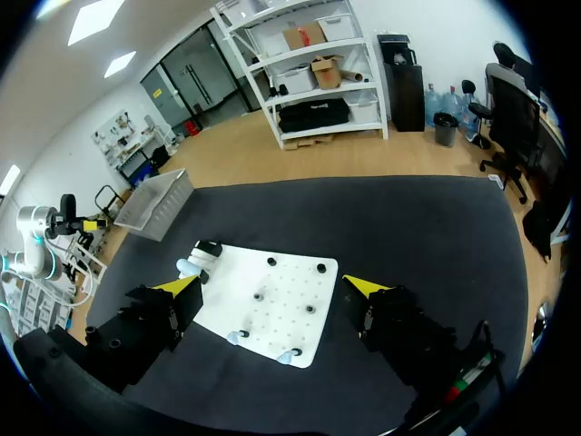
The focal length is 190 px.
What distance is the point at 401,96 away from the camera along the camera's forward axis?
1290mm

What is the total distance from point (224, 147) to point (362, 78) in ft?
7.127

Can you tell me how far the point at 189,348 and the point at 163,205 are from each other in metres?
0.390

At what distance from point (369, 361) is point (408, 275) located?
4.93 inches

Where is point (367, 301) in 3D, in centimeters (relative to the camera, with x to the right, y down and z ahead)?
(4.2, 4.2, 7.7)

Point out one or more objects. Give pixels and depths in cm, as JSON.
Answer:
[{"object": "board", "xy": [282, 322], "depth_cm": 23.1}]

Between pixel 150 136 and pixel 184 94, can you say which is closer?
pixel 184 94

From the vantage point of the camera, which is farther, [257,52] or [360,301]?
[257,52]

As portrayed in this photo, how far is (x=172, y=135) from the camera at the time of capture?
14.178 feet

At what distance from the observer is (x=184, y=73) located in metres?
2.905

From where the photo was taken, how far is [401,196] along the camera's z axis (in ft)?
0.959

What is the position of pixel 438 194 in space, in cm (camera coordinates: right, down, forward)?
(29.2, -3.2, 26.0)

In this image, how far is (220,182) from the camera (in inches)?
82.92

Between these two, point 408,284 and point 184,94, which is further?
point 184,94

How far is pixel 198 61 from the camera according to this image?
2.664 meters

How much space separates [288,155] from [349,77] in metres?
1.035

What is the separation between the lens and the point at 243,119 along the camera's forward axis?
11.184 feet

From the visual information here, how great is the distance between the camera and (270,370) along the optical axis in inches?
7.56
